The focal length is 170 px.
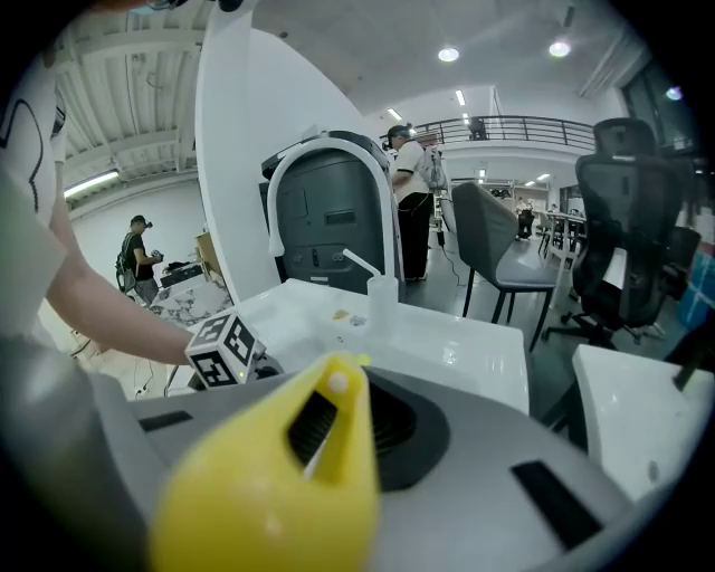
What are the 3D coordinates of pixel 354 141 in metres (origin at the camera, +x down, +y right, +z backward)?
(-0.515, 0.018, -0.500)

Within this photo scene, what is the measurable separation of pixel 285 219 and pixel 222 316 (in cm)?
66.6

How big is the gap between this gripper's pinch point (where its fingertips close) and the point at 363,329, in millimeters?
251

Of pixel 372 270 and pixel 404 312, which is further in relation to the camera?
pixel 404 312

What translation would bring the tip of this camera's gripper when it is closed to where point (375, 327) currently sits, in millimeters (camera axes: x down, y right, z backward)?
(32, 57, -211)

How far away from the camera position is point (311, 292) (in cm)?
53.1

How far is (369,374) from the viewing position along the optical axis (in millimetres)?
87

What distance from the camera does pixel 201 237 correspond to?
1.270m

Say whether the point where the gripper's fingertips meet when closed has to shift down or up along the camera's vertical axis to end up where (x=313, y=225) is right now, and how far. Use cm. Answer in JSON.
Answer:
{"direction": "up", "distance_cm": 30.3}

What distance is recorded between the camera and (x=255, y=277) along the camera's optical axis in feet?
2.483

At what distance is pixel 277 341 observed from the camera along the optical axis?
40.8 cm

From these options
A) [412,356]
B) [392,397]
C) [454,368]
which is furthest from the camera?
[412,356]

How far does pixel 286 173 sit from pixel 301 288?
52.8 cm

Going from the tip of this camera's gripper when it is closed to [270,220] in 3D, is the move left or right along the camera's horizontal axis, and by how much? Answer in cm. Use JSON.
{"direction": "left", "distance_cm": 13.3}

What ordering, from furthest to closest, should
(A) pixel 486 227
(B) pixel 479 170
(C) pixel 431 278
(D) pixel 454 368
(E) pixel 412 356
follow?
(B) pixel 479 170, (C) pixel 431 278, (A) pixel 486 227, (E) pixel 412 356, (D) pixel 454 368

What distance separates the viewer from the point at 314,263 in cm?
76.1

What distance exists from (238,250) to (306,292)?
1.391 feet

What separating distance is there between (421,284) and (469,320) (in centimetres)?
155.6

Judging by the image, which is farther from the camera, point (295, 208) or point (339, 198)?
point (295, 208)

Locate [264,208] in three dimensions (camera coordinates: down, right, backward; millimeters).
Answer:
(-372, -419, -733)

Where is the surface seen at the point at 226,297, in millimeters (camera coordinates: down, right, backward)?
(83, -755, -896)

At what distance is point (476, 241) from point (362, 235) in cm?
49.4

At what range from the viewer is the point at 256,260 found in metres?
0.749

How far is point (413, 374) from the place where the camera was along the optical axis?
27.1 centimetres

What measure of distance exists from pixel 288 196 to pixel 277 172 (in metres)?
0.525

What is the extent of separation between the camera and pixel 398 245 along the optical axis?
2.899 ft

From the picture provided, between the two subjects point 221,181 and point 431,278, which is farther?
point 431,278
